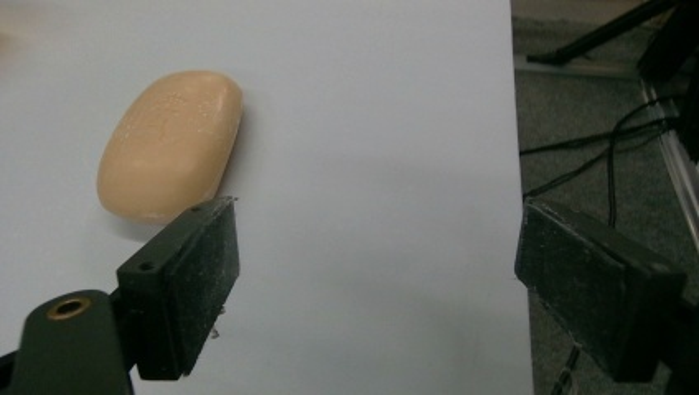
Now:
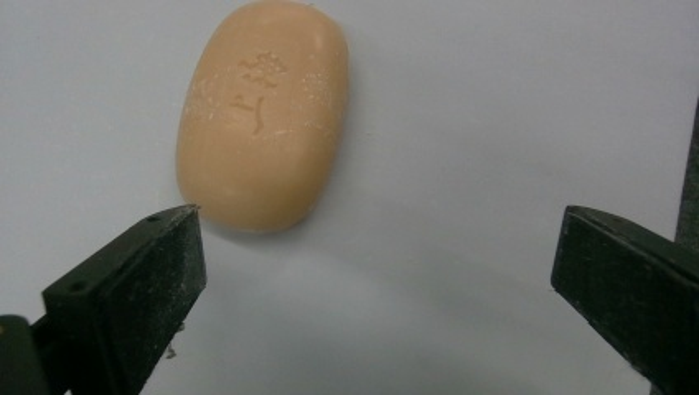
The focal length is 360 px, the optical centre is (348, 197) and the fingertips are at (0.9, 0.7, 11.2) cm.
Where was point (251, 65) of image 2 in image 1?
[161, 102]
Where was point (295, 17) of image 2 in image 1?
[198, 74]
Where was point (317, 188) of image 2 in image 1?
[211, 177]
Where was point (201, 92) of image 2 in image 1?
[123, 124]
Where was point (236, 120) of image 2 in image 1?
[145, 134]
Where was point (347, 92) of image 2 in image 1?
[240, 122]
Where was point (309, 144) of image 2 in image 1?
[201, 144]
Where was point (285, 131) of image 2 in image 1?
[182, 136]
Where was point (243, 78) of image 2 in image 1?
[154, 110]
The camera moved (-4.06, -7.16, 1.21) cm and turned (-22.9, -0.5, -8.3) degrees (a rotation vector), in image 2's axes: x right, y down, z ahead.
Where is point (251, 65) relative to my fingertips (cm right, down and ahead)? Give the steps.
Same point in image 1: (161, 102)
Lens distortion: small
With the camera's turn undone = (161, 102) rotated by (22.9, 0.5, 8.3) degrees = (152, -115)
Parallax in y = -115 - 65 = -180 px
Pixels from centre = -115 - 197 = -312 px
Depth = (focal length · move down - pixels from centre · move ahead) / parallax = (360 · (-7.16) - (-312) · 1.21) / (-180) = (-2577.6 - (-377.52)) / (-180) = -2200.08 / (-180) = 12.2 cm
Right of the camera = (x - centre x) · depth / focal length = (251 - 348) · 12.2 / 360 = -3.3 cm
Down from the camera = (y - centre y) · depth / focal length = (65 - 197) · 12.2 / 360 = -4.5 cm
From the fingertips = (right, down, depth) - fingertips = (-3.3, -4.5, 12.2) - (0.9, 0.7, 11.2) = (-4.2, -5.2, 1.0) cm
Would the fingertips close on that exact spot? no
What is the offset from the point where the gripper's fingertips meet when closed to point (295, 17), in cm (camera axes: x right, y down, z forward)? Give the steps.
Same point in image 1: (198, 74)
Lens distortion: small
With the camera's turn undone = (198, 74) rotated by (22.9, 0.5, 8.3) degrees = (197, -153)
Parallax in y = -153 - 17 = -170 px
Pixels from centre = -153 - 197 = -350 px
Depth = (focal length · move down - pixels from centre · move ahead) / parallax = (360 · (-7.16) - (-350) · 1.21) / (-170) = (-2577.6 - (-423.5)) / (-170) = -2154.1 / (-170) = 12.7 cm
Right of the camera = (x - centre x) · depth / focal length = (295 - 348) · 12.7 / 360 = -1.9 cm
Down from the camera = (y - centre y) · depth / focal length = (17 - 197) · 12.7 / 360 = -6.3 cm
From the fingertips = (right, down, depth) - fingertips = (-1.9, -6.3, 12.7) - (0.9, 0.7, 11.2) = (-2.8, -7.0, 1.5) cm
Would the fingertips close on that exact spot? no
